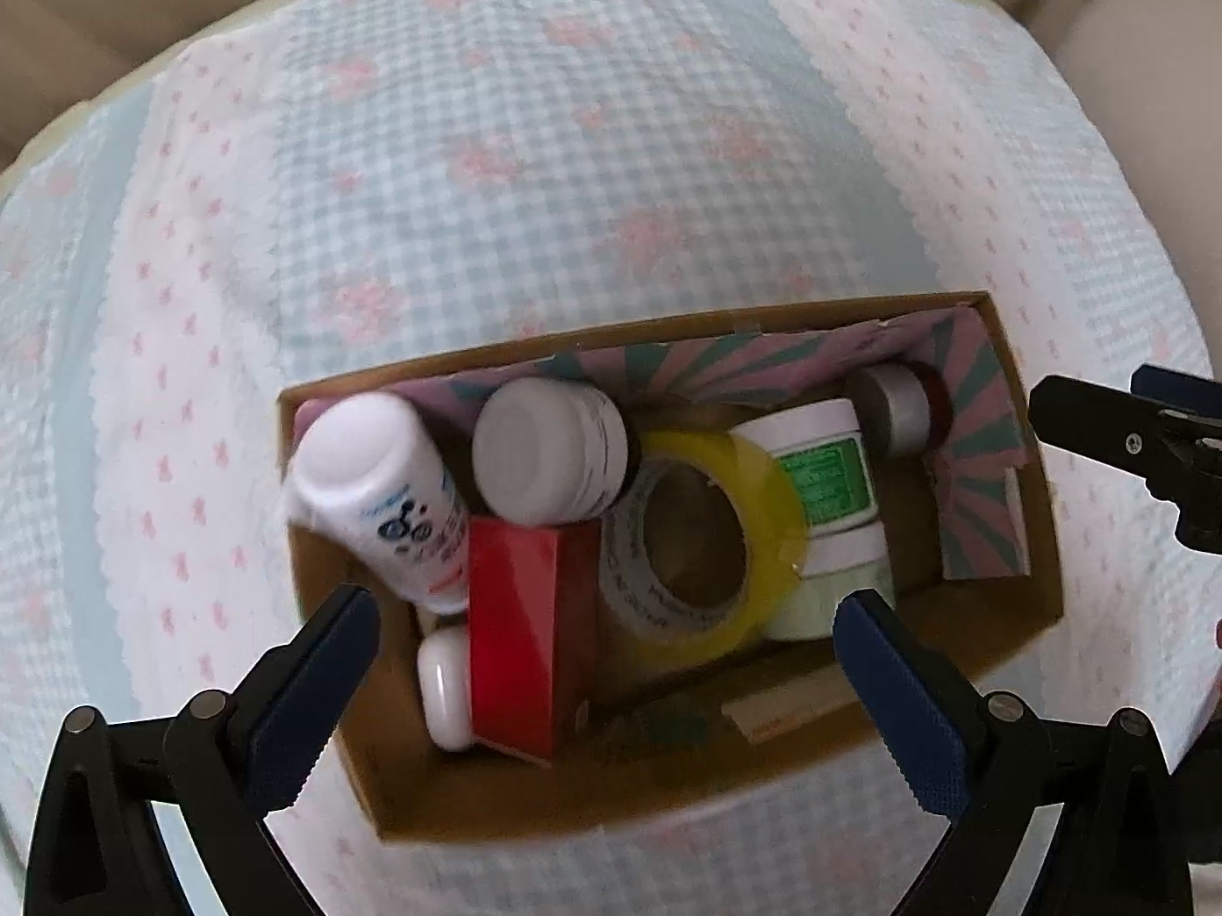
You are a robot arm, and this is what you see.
Determine if the red box @ (526,639) sits right or left of the green label in the picture.
Answer: Left
The silver-and-red jar @ (897,418) doesn't move. Which way, right or left, does the white bottle need to travel in the image to reach it?
Answer: Right
Considering only the vertical axis of the image, is the red box @ (526,639) down or up from the grey-capped jar @ (543,454)?
Answer: Down
Where the grey-capped jar @ (543,454) is the reference, is the cardboard box @ (1039,505) right or left of it in the photo?
Answer: Right
From where the camera sits, is the silver-and-red jar @ (897,418) farther or closer than the white bottle?
Answer: Farther
Quick one: the grey-capped jar @ (543,454) wider than 100 mm? Write 1 for yes and 0 for no.
Answer: 0
Up or down in the image: which way must the red box @ (526,639) move to reach the green label?
Answer: Up
